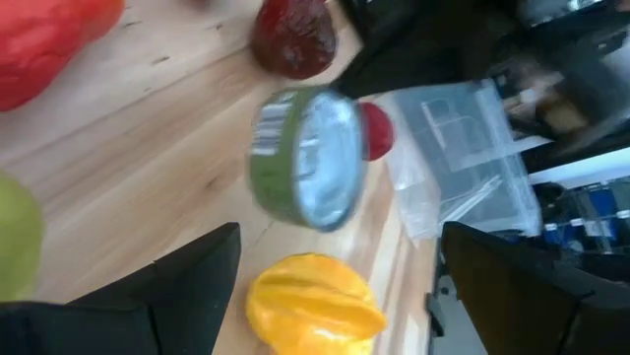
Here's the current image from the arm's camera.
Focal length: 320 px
I want to know how far the spot at pixel (283, 114) is from the spot at pixel (409, 70). Use centimetres. Answer: 7.4 cm.
Estimate the camera's range to the spot at pixel (283, 114). Use centimetres. Answer: 15.7 cm.
The spot at pixel (368, 278) vs the spot at pixel (409, 70): how much deeper into the scene is the first? Use centimetres. Answer: 16.2 cm.
What's farther from the viewpoint: the spot at pixel (515, 313) or the spot at pixel (248, 208)? Answer: The spot at pixel (248, 208).
I'd like the distance from the camera to the spot at pixel (29, 39). Use centimetres. Answer: 11.2 cm.
The spot at pixel (535, 145) — depth? Use centimetres. Answer: 53.4 cm.
